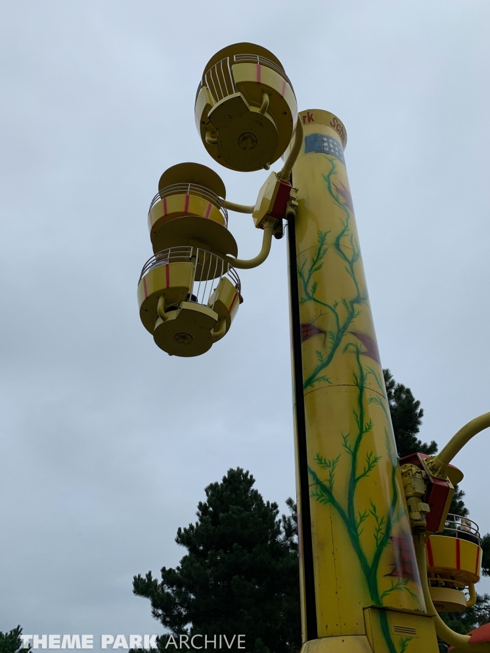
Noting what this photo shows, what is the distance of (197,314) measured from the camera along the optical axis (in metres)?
8.97

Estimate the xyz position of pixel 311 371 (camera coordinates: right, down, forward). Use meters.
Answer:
(0.92, 0.63, 8.03)

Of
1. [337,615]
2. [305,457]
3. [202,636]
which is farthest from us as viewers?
[202,636]

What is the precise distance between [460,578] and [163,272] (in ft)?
20.6

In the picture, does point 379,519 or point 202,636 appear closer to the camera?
point 379,519

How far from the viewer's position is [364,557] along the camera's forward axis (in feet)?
21.1

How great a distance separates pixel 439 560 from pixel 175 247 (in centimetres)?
617

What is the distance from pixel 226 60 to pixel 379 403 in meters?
6.43

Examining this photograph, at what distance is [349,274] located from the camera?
8888mm

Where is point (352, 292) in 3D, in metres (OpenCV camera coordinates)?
(1.62, -0.52, 8.70)

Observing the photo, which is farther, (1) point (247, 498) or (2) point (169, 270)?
(1) point (247, 498)

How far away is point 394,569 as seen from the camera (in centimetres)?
640

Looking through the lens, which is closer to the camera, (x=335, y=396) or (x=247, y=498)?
(x=335, y=396)

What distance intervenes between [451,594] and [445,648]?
930cm

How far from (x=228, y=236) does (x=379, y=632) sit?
674 centimetres

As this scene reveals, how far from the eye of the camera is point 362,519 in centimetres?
667

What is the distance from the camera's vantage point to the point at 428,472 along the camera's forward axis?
7.39m

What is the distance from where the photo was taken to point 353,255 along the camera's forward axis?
919cm

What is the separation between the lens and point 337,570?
6.40 meters

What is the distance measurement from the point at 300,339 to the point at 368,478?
2.37 meters

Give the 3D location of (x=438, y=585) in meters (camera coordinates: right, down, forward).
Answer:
(2.83, 3.78, 8.41)

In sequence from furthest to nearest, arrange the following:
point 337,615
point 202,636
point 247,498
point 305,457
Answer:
point 247,498 → point 202,636 → point 305,457 → point 337,615

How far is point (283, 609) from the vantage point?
1629cm
